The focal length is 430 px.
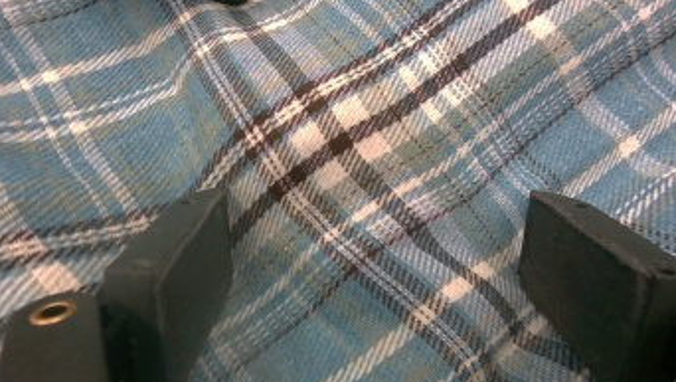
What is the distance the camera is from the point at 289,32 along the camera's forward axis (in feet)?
0.366

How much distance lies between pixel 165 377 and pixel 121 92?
0.241 ft

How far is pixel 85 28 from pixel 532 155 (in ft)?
0.394

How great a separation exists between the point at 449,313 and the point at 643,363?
0.038 m

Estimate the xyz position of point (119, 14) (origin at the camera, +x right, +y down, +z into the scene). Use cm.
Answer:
(-5.8, -4.7, 11.3)

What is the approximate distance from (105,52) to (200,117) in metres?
0.033

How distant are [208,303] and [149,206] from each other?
0.034 metres

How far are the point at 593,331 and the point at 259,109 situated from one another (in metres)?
0.079

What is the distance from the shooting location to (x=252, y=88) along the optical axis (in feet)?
0.335

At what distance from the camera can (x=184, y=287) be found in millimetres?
68

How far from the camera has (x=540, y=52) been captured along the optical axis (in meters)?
0.109

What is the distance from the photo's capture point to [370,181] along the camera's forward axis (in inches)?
4.01

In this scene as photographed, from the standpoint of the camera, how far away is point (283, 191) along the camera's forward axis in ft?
0.327

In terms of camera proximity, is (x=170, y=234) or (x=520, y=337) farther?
(x=520, y=337)

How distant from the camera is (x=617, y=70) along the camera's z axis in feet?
0.377

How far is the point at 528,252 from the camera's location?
8.6 centimetres

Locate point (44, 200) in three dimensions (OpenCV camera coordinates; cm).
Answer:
(-6.5, 0.2, 9.5)

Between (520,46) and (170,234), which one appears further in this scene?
(520,46)

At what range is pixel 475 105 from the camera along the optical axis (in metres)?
0.106

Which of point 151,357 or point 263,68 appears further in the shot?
point 263,68

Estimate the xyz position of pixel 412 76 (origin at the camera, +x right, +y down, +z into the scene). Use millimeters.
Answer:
(18, -28, 105)
